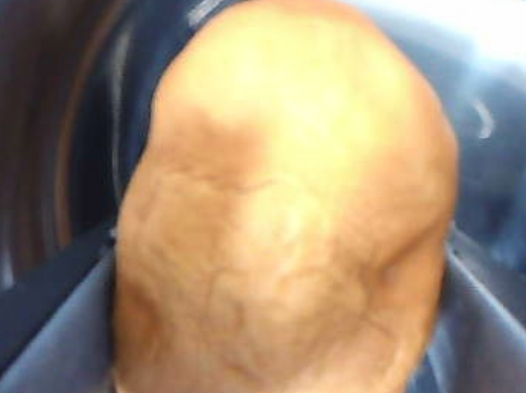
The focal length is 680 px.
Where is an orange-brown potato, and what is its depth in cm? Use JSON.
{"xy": [288, 208], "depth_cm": 8.5}
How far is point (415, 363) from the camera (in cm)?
9.5
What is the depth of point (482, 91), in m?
0.176
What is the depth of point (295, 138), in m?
0.089
